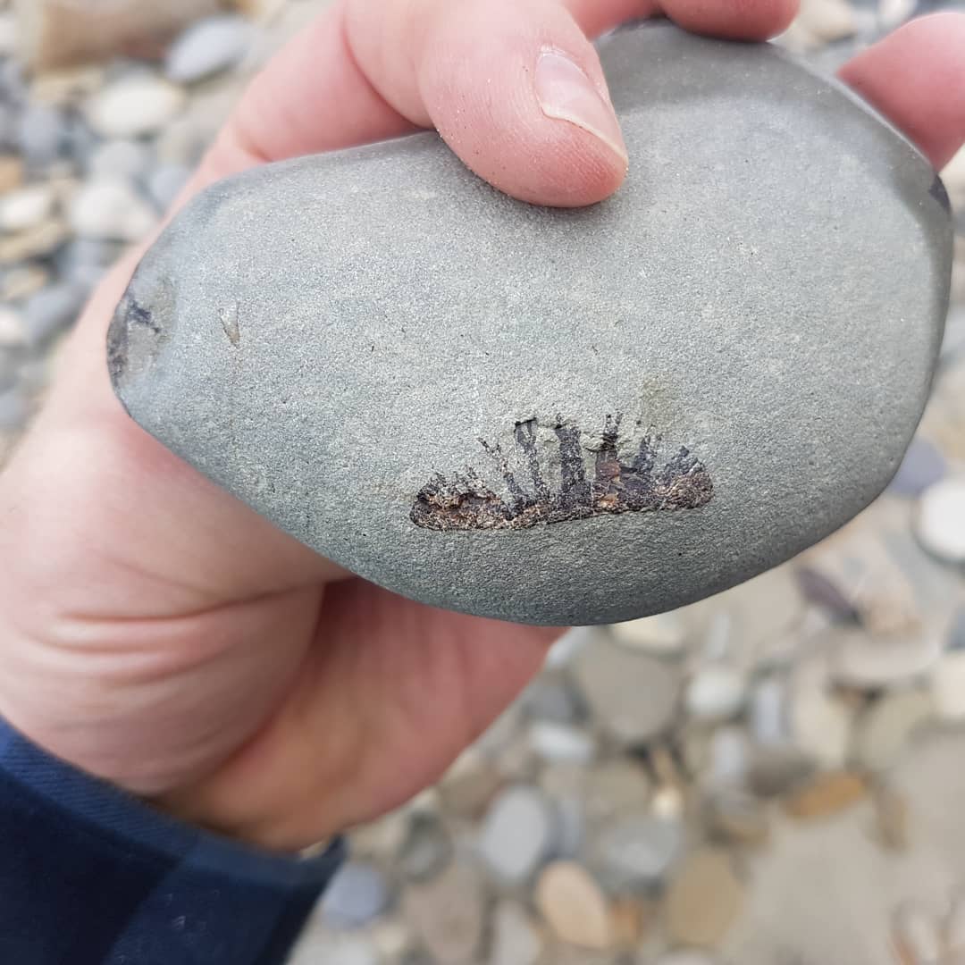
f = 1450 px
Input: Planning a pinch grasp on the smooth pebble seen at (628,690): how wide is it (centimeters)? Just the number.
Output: 4.3
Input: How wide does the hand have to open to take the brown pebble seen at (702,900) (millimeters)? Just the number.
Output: 36
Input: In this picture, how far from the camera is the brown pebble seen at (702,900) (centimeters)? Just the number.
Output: 51.3
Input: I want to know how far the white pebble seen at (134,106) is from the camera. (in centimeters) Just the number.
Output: 70.2
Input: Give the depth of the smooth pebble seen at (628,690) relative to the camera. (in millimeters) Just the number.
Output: 544
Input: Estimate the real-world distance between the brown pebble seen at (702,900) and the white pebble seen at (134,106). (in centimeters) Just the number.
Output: 45.3
